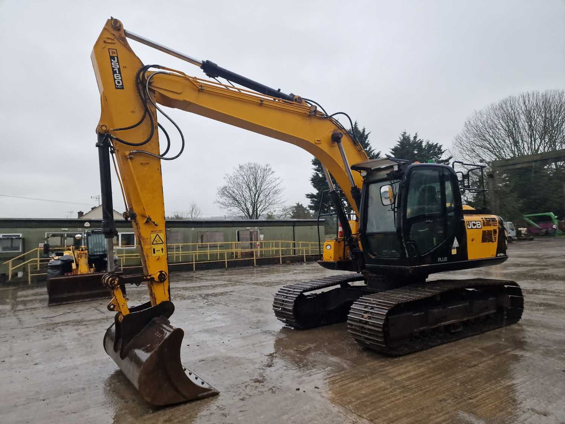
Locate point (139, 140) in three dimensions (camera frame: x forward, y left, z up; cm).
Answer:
(445, 162, 81)

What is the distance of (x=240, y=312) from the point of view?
8.08m

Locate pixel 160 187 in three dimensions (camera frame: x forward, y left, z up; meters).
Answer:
(4.44, 1.39, 0.28)

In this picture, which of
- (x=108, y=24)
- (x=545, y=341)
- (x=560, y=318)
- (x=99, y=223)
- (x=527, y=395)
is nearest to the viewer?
(x=527, y=395)

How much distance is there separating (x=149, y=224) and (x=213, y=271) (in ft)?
44.3

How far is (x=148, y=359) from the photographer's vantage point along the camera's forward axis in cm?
360

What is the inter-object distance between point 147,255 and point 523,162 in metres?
24.5

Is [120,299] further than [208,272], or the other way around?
[208,272]

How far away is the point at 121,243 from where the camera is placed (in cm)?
1758

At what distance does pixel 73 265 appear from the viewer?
489 inches

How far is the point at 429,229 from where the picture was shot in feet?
18.2

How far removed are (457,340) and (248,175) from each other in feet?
120

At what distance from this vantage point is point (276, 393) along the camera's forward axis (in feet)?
12.8

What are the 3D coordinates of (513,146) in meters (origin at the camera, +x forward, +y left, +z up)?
(33.16, -19.56, 5.55)

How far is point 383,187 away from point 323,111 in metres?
1.53

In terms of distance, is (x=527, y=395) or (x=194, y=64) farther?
(x=194, y=64)

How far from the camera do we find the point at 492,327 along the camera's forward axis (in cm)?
608

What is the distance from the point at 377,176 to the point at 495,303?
2839 millimetres

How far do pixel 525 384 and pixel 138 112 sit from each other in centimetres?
504

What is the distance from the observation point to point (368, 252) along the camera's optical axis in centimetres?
591

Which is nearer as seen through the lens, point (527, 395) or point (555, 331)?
point (527, 395)

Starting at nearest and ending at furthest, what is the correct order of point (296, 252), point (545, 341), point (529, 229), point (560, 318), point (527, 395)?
point (527, 395) < point (545, 341) < point (560, 318) < point (296, 252) < point (529, 229)

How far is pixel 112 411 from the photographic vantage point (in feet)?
11.8
